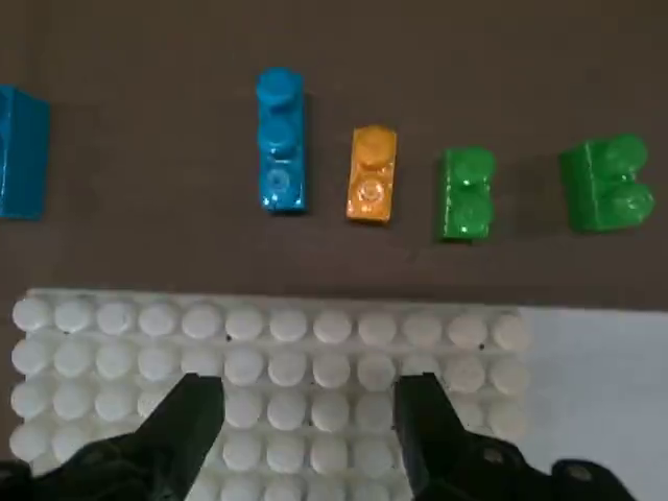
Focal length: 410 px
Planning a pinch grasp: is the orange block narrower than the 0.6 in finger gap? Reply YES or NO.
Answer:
NO
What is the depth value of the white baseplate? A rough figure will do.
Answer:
11 in
